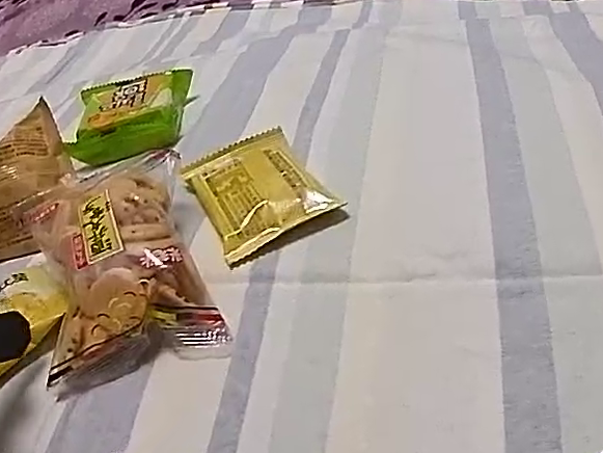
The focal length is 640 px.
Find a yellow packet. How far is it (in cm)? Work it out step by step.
Position in the image: (253, 190)
Endpoints: (209, 217), (304, 167)
Size in the image = sqrt((304 - 209)**2 + (217 - 167)**2) = 107 px
Actual size ~ 4.8 cm
Depth = focal length * actual size / size in the image = 640 * 4.8 / 107 = 28.7 cm
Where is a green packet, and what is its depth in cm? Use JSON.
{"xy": [133, 115], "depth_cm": 33.5}
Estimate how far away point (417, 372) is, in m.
0.21
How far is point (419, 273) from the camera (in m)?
0.24
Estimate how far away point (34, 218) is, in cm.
25.0
